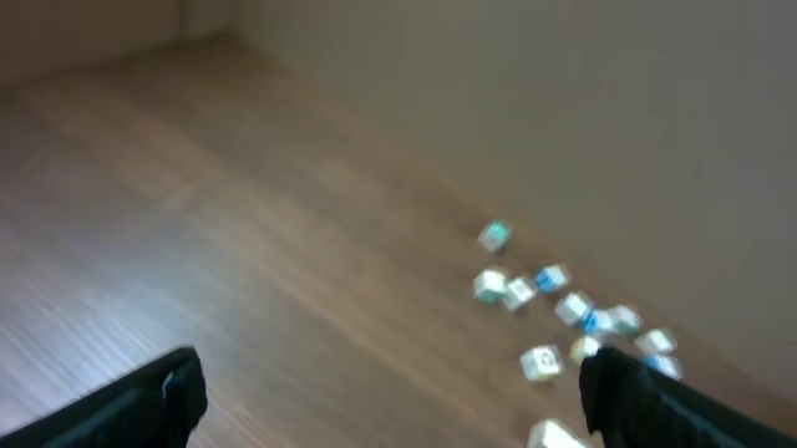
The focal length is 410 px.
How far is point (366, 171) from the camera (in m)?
0.634
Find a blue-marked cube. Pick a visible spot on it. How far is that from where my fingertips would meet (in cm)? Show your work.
Where the fingertips would meet: pixel (395, 367), depth ≈ 9.5 cm
Blue-marked cube: pixel (493, 238), depth ≈ 62.7 cm
Ahead = object depth - fingertip depth = 62.7 - 9.5 = 53.2 cm
Right of the fingertips ≈ 14.6 cm
Down from the fingertips ≈ -1.2 cm
Total distance = √(ahead² + right² + down²) = √(53.2² + 14.6² + (-1.2)²) = 55.2 cm
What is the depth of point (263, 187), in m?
0.532
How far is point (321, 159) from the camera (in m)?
0.611
